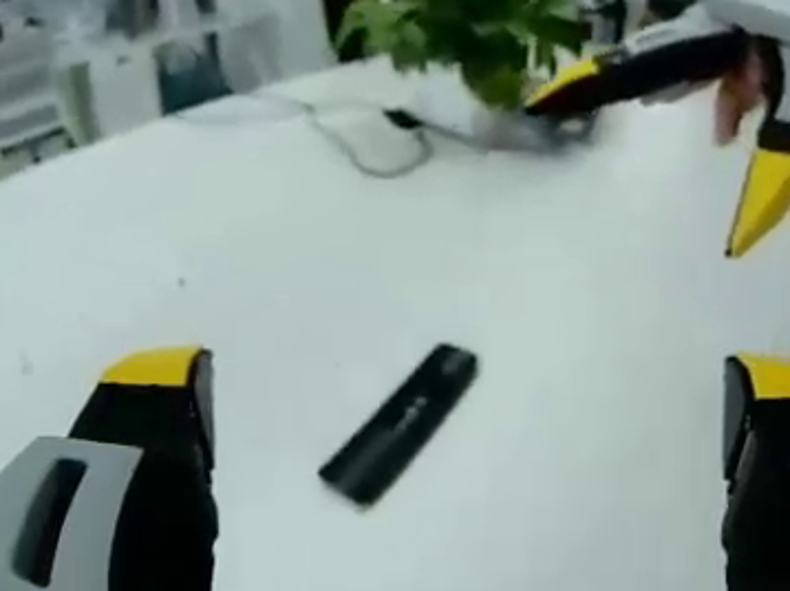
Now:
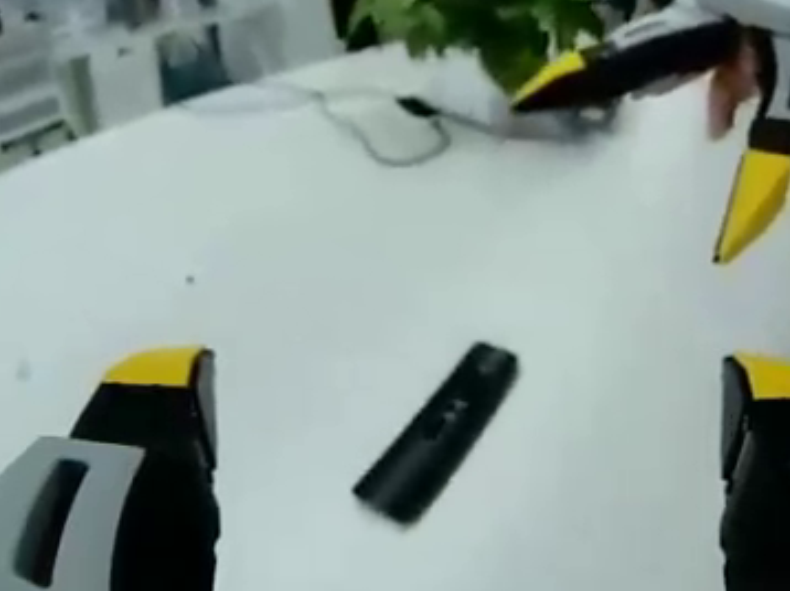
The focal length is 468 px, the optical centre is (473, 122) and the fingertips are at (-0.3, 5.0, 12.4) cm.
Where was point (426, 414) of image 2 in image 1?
[388, 408]
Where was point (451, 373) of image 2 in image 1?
[414, 371]
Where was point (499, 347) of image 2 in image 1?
[462, 348]
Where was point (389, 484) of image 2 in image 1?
[354, 469]
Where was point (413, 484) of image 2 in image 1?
[376, 470]
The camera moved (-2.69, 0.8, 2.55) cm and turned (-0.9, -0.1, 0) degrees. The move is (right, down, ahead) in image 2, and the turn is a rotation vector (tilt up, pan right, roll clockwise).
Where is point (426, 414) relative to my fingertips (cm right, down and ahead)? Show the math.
Same point in image 1: (388, 408)
Lens distortion: too large to triangulate
Depth ~ 25.5 cm
Right of the camera ~ -3.0 cm
Down from the camera ~ 18.6 cm
Offset = (right, down, depth) - fingertips = (-3.0, 18.6, 25.5) - (-0.3, 5.0, 12.4) = (-2.7, 13.6, 13.1) cm
Between the fingers? no
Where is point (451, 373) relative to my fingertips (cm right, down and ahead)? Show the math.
Same point in image 1: (414, 371)
Lens distortion: too large to triangulate
Depth ~ 29.1 cm
Right of the camera ~ -1.5 cm
Down from the camera ~ 17.5 cm
Offset = (right, down, depth) - fingertips = (-1.5, 17.5, 29.1) - (-0.3, 5.0, 12.4) = (-1.2, 12.5, 16.7) cm
Between the fingers? no
